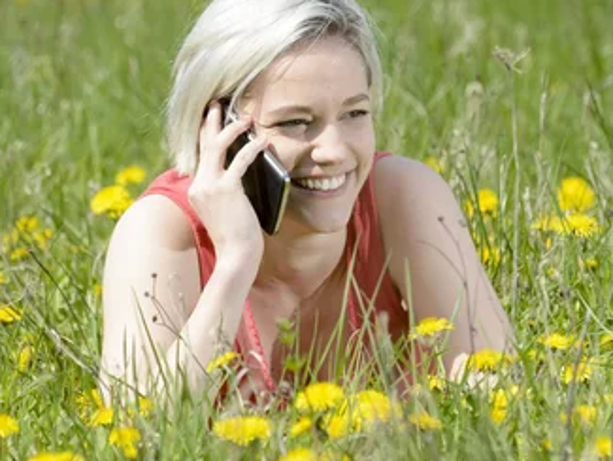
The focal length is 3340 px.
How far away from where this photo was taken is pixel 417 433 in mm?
4592

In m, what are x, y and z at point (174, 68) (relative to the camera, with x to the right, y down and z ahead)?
(-0.25, -0.30, 6.22)

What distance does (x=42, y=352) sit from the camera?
238 inches

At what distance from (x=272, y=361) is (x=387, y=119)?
223 centimetres

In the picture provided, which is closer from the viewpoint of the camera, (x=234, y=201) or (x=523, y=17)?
(x=234, y=201)

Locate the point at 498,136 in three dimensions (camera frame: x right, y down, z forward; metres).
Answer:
(0.41, -0.20, 7.11)

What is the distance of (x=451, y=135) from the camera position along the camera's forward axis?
26.0 ft

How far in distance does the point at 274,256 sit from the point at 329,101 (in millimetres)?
536

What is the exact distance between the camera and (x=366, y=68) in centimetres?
603

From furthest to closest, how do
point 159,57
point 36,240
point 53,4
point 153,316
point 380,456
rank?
point 53,4
point 159,57
point 36,240
point 153,316
point 380,456

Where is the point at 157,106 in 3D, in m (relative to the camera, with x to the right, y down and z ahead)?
(-0.40, -0.33, 8.95)

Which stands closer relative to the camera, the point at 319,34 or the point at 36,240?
the point at 319,34

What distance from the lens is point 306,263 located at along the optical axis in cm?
618

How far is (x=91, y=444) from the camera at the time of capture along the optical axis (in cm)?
505

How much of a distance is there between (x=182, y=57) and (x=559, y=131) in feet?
8.93

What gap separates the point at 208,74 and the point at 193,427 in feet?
3.58

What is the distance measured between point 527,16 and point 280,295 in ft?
16.1

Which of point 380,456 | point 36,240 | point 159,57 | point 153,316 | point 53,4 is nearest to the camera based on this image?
point 380,456

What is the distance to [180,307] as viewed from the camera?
569 cm

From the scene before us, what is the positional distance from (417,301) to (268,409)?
44.9 inches

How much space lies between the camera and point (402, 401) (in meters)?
5.06

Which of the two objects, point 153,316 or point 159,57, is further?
point 159,57

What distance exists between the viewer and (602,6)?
36.6 feet
